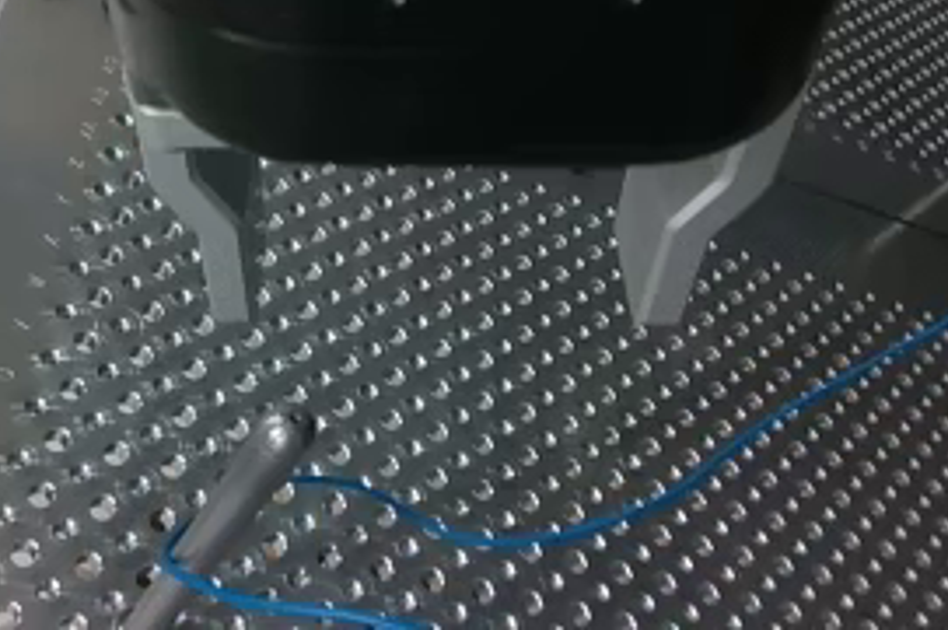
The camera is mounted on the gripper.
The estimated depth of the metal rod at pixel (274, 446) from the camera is 21.8 cm.
